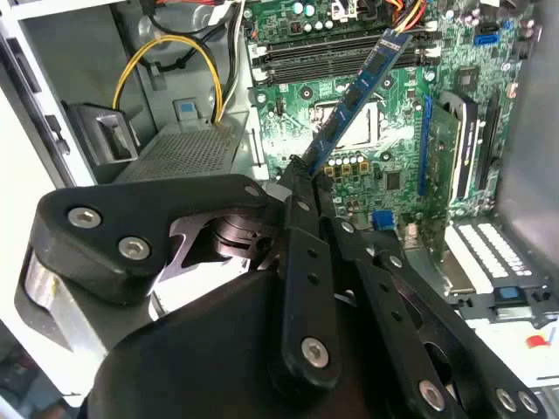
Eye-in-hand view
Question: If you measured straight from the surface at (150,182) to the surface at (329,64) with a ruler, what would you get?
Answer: about 0.258m

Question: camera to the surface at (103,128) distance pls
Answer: about 0.203m

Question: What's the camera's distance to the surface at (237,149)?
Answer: about 0.259m

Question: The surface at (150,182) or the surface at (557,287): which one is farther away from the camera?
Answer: the surface at (557,287)

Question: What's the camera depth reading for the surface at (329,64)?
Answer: about 0.307m

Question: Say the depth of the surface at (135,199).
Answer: about 0.085m

